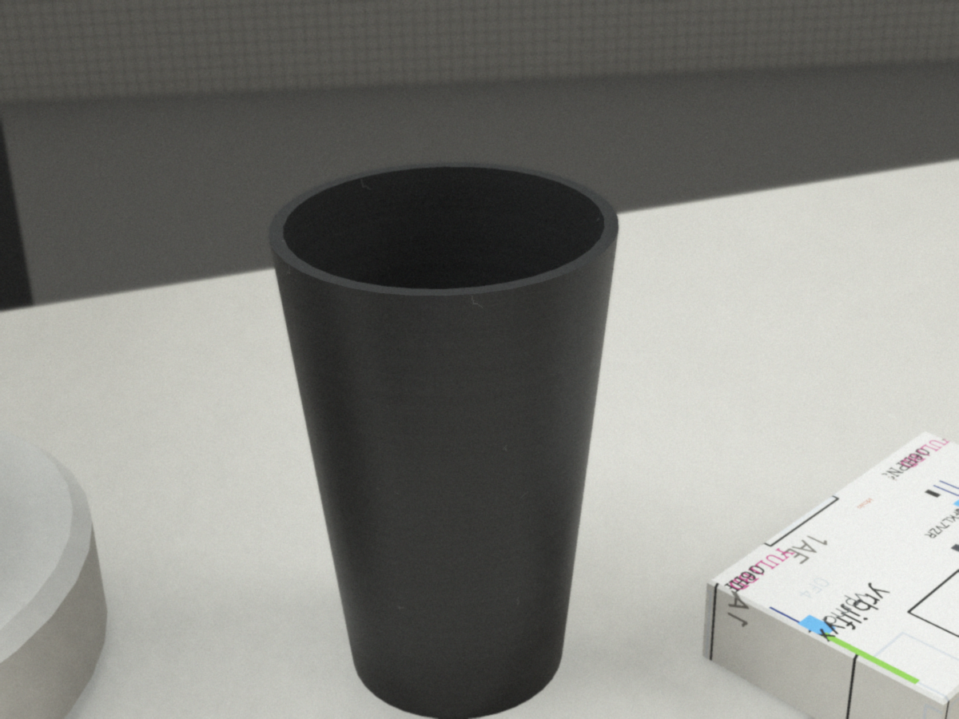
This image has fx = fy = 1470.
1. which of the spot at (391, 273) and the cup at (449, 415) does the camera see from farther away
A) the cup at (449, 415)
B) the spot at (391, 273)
B
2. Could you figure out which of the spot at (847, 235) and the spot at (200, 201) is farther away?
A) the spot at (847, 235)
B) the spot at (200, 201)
B
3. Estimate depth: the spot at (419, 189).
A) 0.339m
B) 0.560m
A
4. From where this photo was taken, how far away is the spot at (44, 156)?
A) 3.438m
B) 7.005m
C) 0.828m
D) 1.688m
A
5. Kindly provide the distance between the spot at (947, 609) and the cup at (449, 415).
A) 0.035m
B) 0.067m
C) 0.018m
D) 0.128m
D
